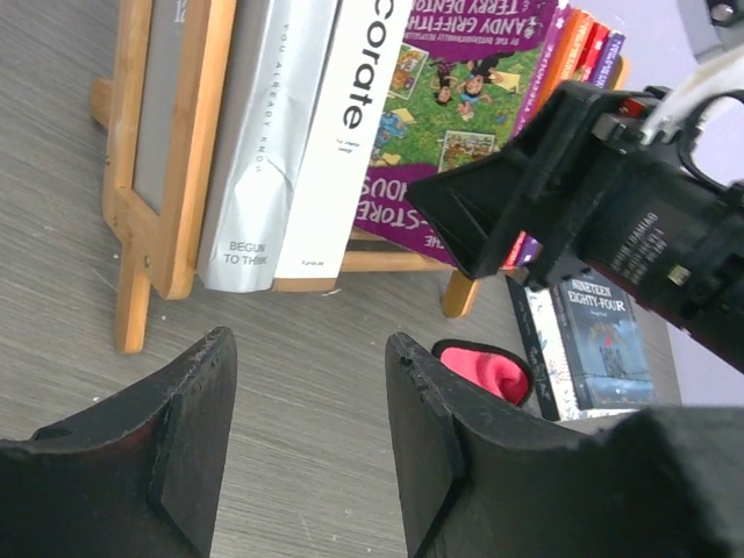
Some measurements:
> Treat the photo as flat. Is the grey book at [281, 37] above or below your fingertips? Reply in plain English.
The grey book at [281, 37] appears above the fingertips in the photo.
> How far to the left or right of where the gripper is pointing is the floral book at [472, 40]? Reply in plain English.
That's 11.6 cm to the right.
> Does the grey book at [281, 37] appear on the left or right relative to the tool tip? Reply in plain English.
Pretty sure it's left.
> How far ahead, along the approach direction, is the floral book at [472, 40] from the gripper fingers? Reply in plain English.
It's 28.7 cm.
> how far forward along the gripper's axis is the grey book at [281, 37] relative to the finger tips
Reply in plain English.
13.6 cm more.
